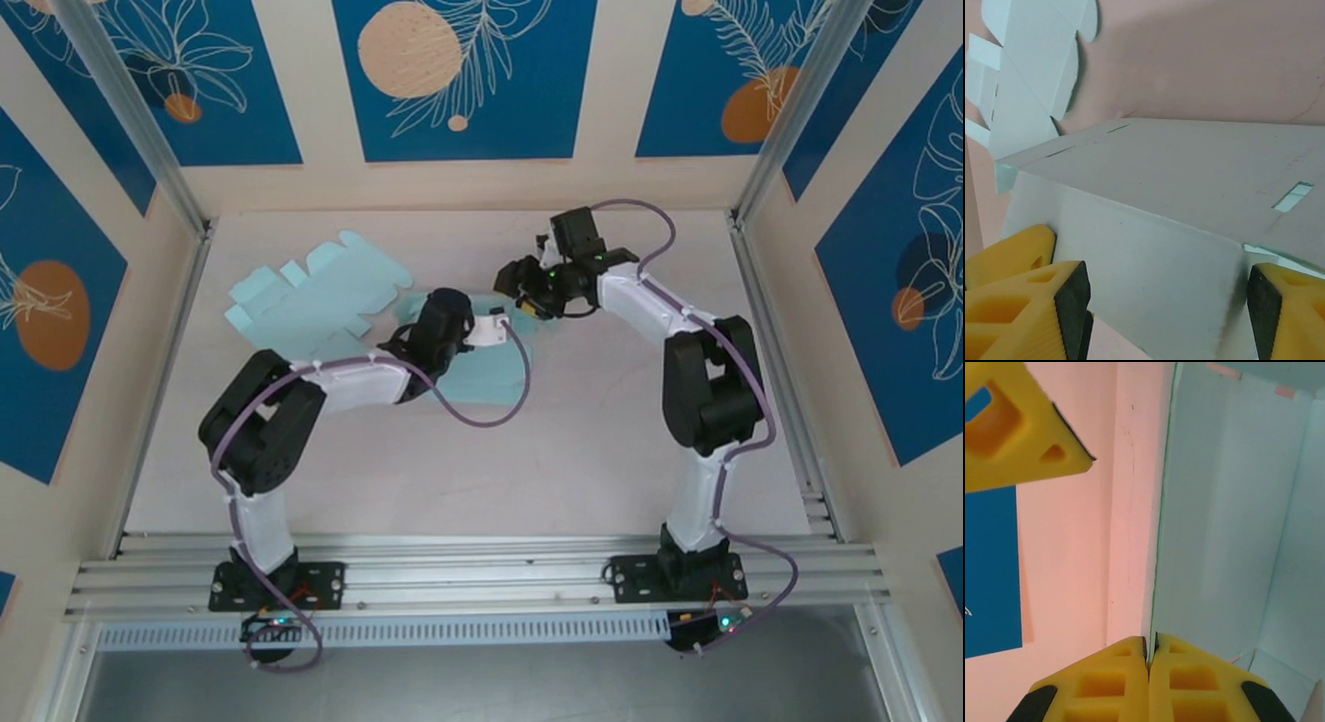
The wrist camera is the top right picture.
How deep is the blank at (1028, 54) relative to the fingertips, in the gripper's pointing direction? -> Roughly 32.2 cm
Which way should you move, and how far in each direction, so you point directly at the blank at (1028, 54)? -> Left 15.8 cm and up 0.5 cm
